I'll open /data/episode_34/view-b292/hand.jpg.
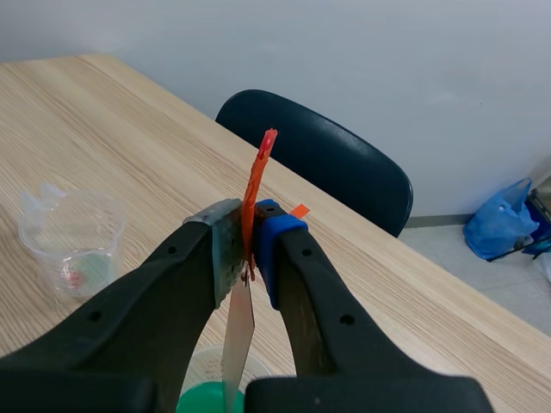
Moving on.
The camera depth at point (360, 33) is 949 mm.
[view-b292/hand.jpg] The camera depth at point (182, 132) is 651 mm.
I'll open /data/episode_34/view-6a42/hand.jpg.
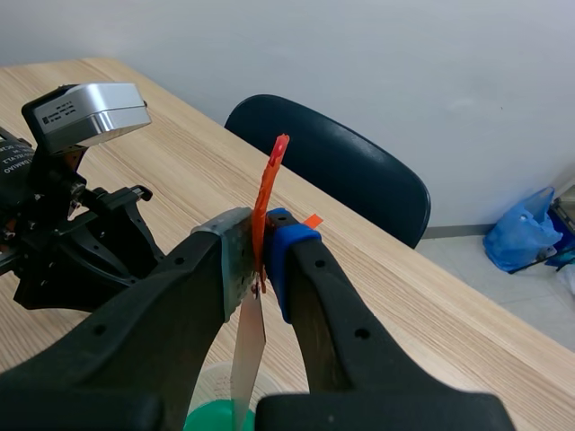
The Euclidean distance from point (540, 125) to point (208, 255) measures 1655 mm.
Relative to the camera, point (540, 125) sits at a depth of 1366 mm.
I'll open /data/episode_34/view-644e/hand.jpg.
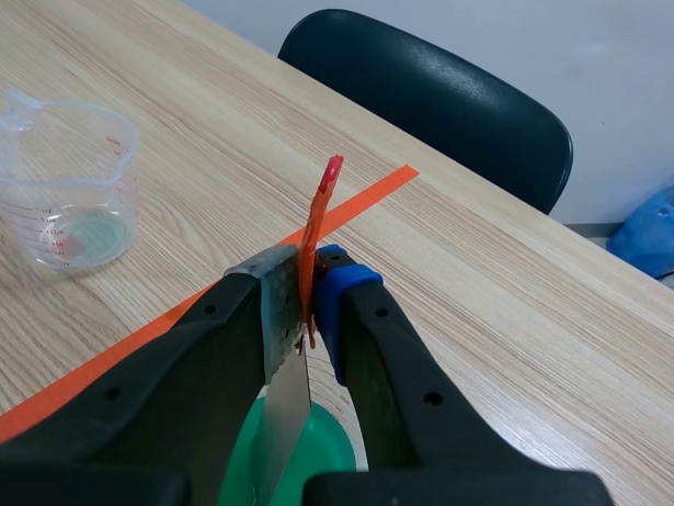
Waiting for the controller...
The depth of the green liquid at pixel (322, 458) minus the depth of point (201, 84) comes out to -286 mm.
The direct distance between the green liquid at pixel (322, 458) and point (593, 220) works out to 1731 mm.
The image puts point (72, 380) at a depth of 251 mm.
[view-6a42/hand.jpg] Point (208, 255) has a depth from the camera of 94 mm.
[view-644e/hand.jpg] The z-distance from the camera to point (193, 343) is 77 mm.
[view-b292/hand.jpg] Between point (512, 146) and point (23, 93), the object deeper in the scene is point (512, 146).
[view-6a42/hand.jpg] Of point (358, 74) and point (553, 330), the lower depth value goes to point (358, 74).
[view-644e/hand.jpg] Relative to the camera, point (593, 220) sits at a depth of 1627 mm.
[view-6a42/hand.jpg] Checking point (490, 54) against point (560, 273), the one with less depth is point (490, 54).
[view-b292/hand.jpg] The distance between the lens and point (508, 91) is 1245 mm.
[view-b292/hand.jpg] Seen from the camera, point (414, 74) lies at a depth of 1093 mm.
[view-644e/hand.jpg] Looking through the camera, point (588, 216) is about 1600 mm away.
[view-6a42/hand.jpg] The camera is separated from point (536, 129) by 1381 mm.
